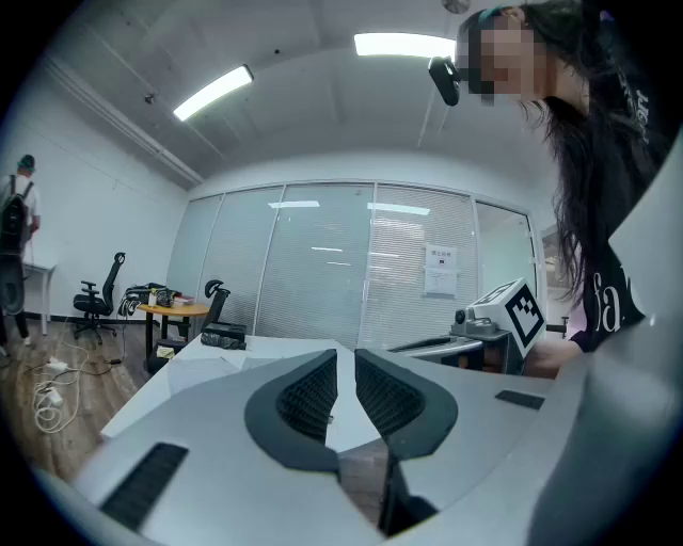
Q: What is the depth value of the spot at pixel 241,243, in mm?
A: Looks like 1749 millimetres.
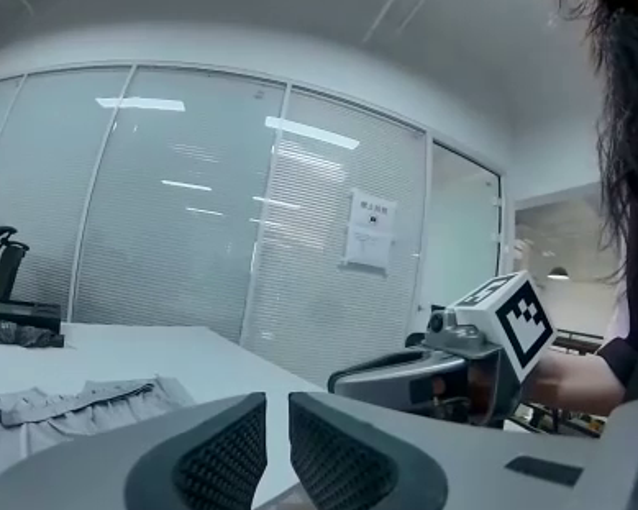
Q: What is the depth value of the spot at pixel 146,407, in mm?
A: Looks like 383 millimetres.
